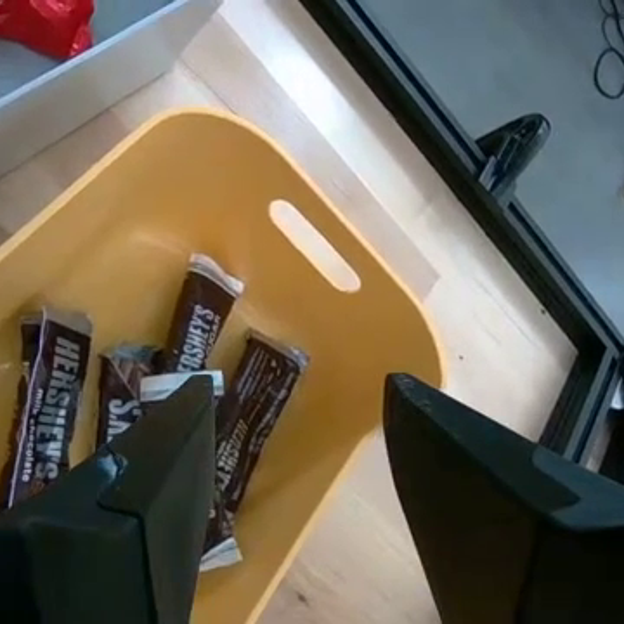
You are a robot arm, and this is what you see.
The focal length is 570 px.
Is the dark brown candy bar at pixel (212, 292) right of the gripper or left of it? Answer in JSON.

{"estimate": "left"}

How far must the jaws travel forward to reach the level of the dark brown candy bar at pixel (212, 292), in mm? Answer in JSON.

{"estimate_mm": 136}

